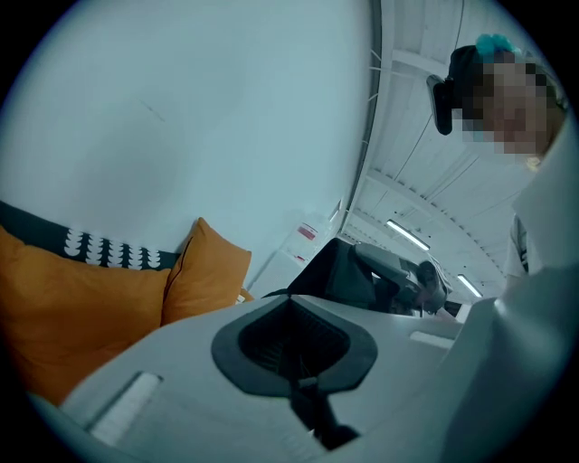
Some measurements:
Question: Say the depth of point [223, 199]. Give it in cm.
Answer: Its depth is about 54.5 cm.

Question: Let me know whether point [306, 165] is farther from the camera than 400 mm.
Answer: Yes

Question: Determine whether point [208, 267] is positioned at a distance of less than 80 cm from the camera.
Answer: Yes

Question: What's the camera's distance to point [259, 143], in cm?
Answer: It's 52.4 cm away.

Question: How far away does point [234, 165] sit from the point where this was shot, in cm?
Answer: The camera is 49.9 cm from point [234, 165].

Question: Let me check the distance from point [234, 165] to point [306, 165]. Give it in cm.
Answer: I'd say 58.7 cm.

